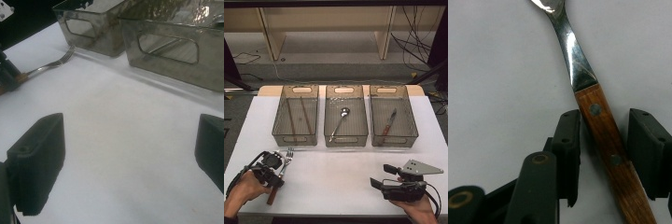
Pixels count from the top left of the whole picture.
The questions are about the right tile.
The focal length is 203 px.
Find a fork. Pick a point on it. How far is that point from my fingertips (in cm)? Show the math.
Where the fingertips would meet: pixel (605, 125), depth: about 11.4 cm
Fork: pixel (602, 126), depth: about 9.1 cm
Ahead = object depth - fingertip depth = 9.1 - 11.4 = -2.3 cm
Right of the fingertips: about -0.3 cm
Down from the fingertips: about -0.1 cm
Straight-line distance = sqrt(ahead^2 + right^2 + down^2) = sqrt((-2.3)^2 + (-0.3)^2 + (-0.1)^2) = 2.3 cm
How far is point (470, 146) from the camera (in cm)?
11.1
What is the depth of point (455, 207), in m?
0.050
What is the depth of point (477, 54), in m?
0.105
